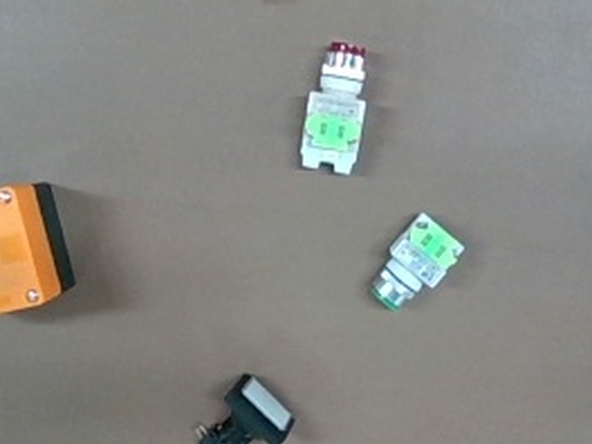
Work out how far the point at column 297, row 196 is from the camera's viewpoint. -> Approx. 60.5 cm.
What distance separates the point at column 135, row 72 from the point at column 263, row 341? -> Approx. 20.5 cm.
How much distance lies between the point at column 297, row 196 and the point at column 306, row 198, point to point? -> Approx. 0.6 cm.
Guess how far the point at column 339, row 191 is from the lens. -> Approx. 60.2 cm.
